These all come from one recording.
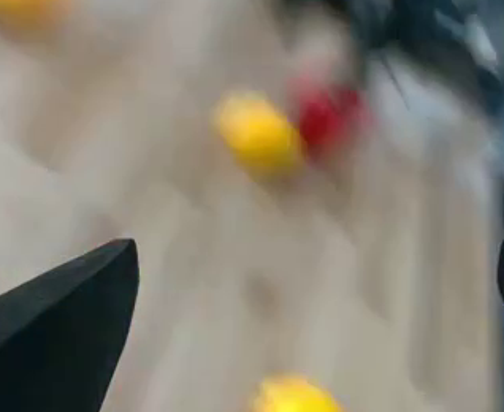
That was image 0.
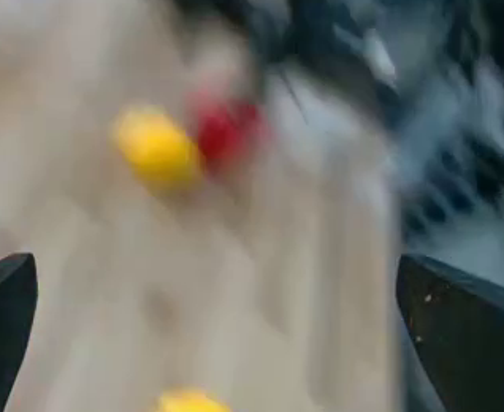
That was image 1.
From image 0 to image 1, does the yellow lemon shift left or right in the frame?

Left

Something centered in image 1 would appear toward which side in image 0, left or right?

Right

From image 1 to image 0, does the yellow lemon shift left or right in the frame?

Right

